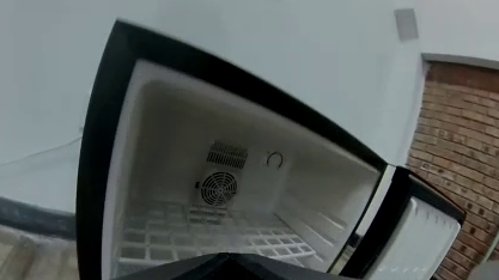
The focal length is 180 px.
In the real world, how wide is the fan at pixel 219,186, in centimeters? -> approx. 7.9 cm
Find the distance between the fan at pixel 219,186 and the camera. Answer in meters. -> approx. 0.374 m
